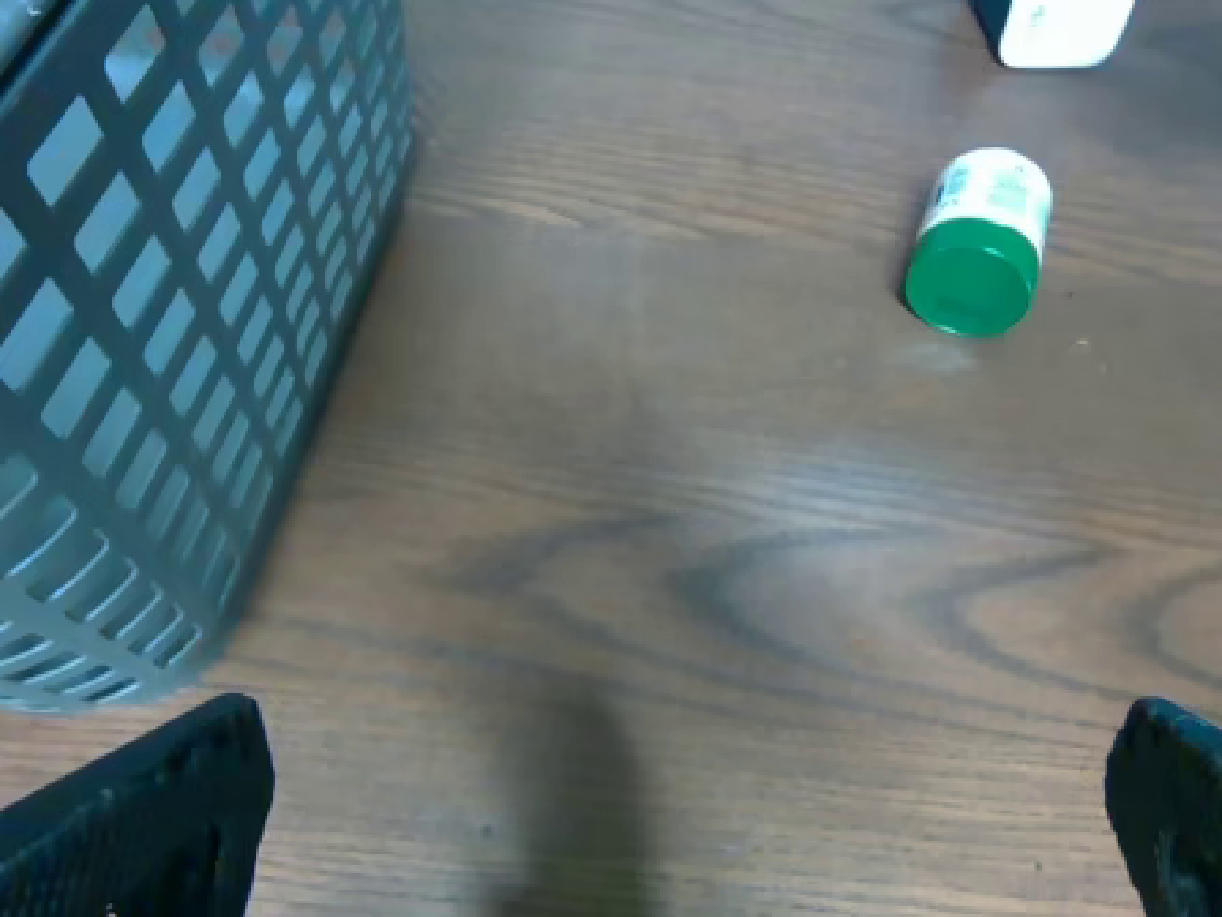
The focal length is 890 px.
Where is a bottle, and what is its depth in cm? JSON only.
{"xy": [983, 230], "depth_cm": 45.0}
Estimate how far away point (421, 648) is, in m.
0.381
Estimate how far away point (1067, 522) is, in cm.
44.3
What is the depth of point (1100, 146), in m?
0.590
